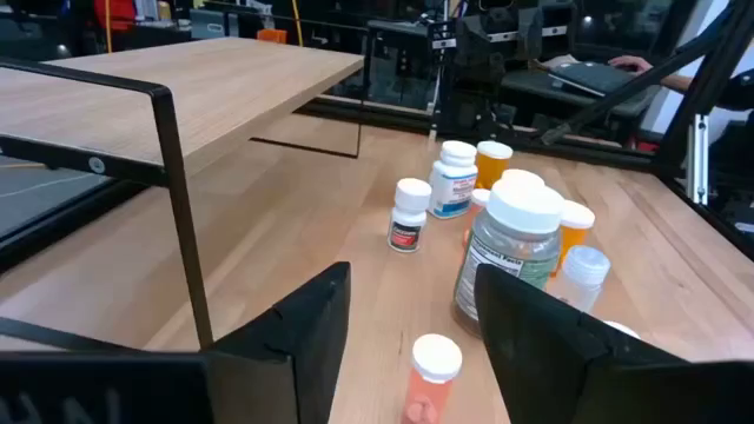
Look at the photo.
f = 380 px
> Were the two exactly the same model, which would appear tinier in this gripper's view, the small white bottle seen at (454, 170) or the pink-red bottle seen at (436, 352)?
the small white bottle
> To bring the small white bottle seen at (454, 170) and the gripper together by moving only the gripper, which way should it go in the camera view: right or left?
right
